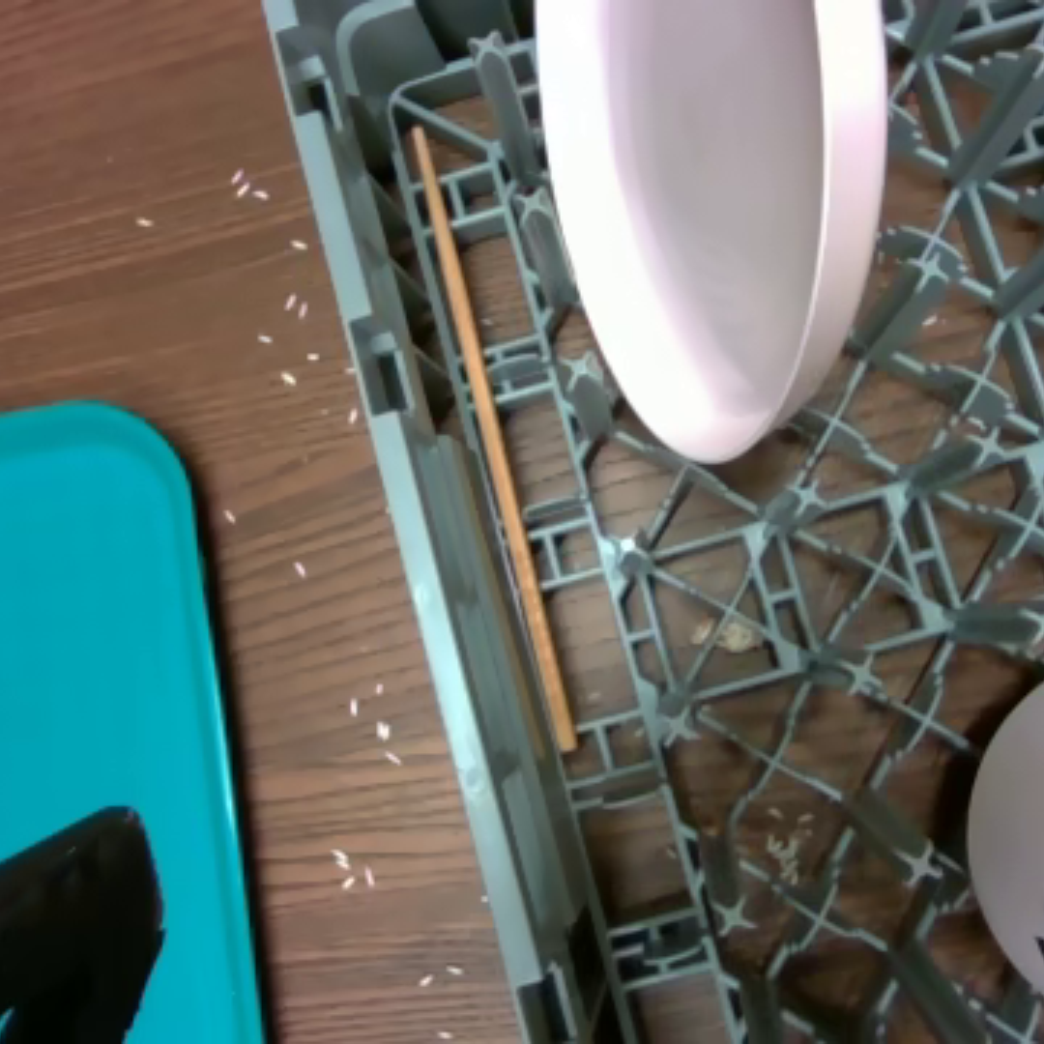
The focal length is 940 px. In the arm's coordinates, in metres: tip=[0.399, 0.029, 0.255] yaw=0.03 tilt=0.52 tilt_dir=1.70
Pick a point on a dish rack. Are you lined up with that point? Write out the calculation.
Dish rack: at (784, 607)
Going straight down, the gripper lands at: (643, 680)
Error right in the image ~ 0.051 m
Error up in the image ~ 0.025 m
Image right, in the arm's axes = (cos(yaw), sin(yaw)) = (cos(0.03), sin(0.03)) = (1.000, 0.030)
Image up, in the arm's axes = (-sin(yaw), cos(yaw)) = (-0.030, 1.000)
Move = error right * image right + error up * image up = 0.051 * (1.000, 0.030) + 0.025 * (-0.030, 1.000) = (0.050, 0.027) m
Target = tip + move = (0.399, 0.029) + (0.050, 0.027) = (0.449, 0.056) m
Length of the move = sqrt(0.050**2 + 0.027**2) = 0.057 m
Lined up (within 0.02 m)? 0.057 >= 0.02, so no
